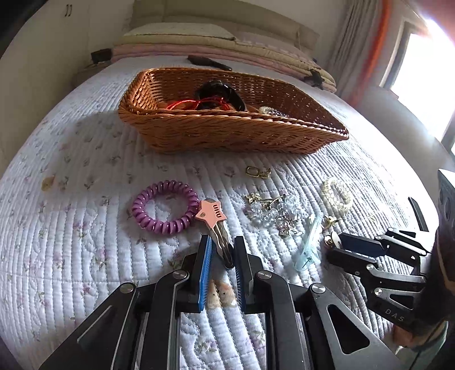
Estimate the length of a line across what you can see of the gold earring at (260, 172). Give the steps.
True span ≈ 2.8 cm
Edge pixels: (245, 171), (270, 173)
Apparent span = √((270 − 245)² + (173 − 171)²) = 25 px
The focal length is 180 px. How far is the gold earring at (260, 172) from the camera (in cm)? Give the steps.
Depth = focal length × true span / apparent span = 180 × 2.8 / 25 = 20.2 cm
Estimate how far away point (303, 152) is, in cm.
23.6
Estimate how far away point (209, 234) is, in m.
0.133
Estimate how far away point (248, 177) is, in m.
0.182
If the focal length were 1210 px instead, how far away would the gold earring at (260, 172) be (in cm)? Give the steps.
Depth = focal length × true span / apparent span = 1210 × 2.8 / 25 = 135.5 cm
